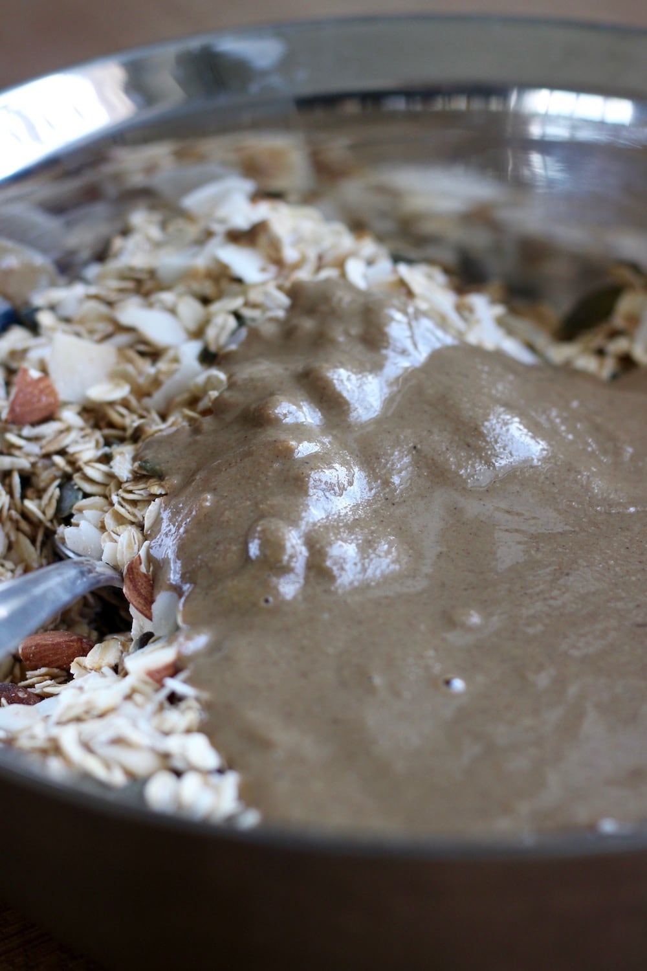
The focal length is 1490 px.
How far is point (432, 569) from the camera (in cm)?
37.6
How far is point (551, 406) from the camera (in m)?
0.43
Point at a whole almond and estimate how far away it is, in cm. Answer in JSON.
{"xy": [54, 648], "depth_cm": 39.0}
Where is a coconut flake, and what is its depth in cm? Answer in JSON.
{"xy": [178, 377], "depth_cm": 43.8}
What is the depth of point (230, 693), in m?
0.35
